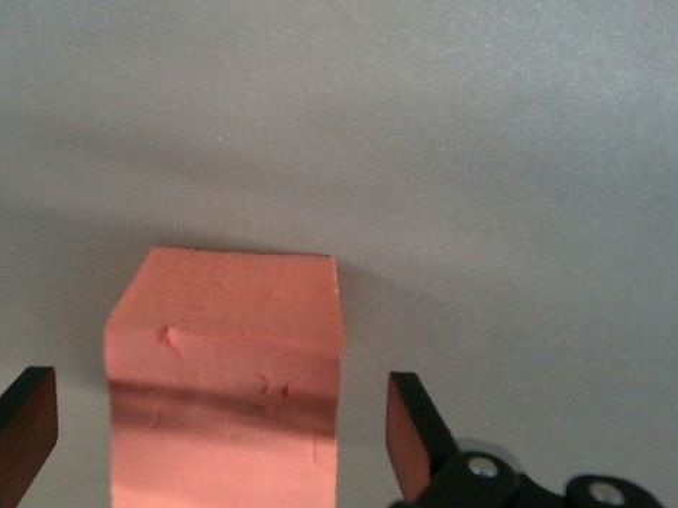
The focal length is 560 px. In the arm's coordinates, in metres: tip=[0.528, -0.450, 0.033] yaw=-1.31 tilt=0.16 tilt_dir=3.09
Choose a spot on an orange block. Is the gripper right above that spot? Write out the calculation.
Orange block: at (225, 397)
Going straight down, the gripper lands at: (222, 403)
Offset right in the image ≈ 0.005 m
Offset up in the image ≈ 0.017 m
Image right, in the arm's axes = (cos(yaw), sin(yaw)) = (cos(-1.31), sin(-1.31)) = (0.258, -0.966)
Image up, in the arm's axes = (-sin(yaw), cos(yaw)) = (0.966, 0.258)
Move = offset right × image right + offset up × image up = 0.005 × (0.258, -0.966) + 0.017 × (0.966, 0.258) = (0.018, 0.000) m
Goal = tip + move = (0.528, -0.450) + (0.018, 0.000) = (0.546, -0.450) m
Distance to move = √(0.018² + 0.000²) = 0.018 m
Lined up (within 0.02 m)? 0.018 < 0.02, so yes
